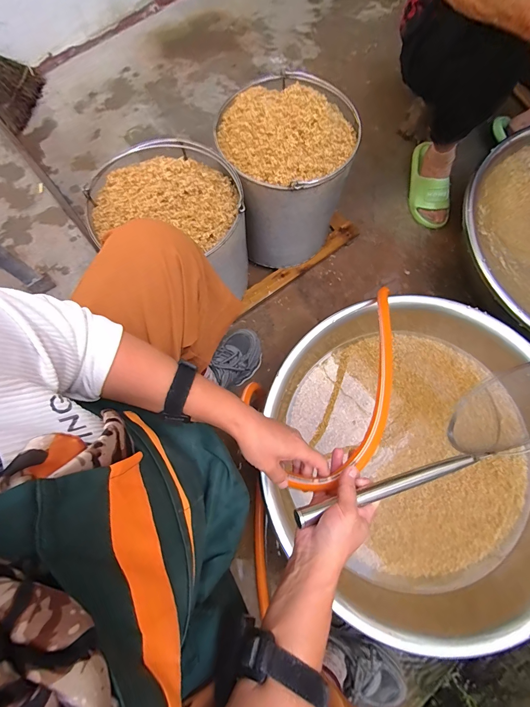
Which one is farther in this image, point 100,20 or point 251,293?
point 100,20

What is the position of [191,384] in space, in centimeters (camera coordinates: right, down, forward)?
(-8.1, 3.4, 35.3)

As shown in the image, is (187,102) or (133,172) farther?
(187,102)

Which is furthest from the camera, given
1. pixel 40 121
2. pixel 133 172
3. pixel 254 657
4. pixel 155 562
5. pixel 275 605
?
pixel 40 121

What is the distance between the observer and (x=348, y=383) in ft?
2.57

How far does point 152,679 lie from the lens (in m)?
0.17

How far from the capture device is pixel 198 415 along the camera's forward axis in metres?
0.36

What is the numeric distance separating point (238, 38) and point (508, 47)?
1.02m

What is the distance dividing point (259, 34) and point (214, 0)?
230 millimetres

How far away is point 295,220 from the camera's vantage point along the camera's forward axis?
2.308 ft

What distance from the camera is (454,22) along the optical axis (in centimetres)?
58.3

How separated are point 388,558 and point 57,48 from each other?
6.013 ft

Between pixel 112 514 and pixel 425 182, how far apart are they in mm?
1098

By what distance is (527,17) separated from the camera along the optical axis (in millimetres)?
459

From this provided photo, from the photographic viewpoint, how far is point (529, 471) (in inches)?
28.01

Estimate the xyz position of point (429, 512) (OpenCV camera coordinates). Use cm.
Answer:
(36.5, 35.1, 71.0)

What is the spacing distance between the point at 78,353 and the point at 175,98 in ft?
3.92

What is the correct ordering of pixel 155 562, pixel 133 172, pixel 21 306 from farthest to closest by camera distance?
pixel 133 172
pixel 21 306
pixel 155 562

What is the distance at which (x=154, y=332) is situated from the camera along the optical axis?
409 millimetres

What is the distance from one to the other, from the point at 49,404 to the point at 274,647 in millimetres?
287

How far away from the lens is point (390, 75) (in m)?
1.12

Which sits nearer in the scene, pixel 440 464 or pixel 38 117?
pixel 440 464

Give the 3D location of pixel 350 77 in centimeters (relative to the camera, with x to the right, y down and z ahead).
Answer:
(29.8, -96.4, 112.0)
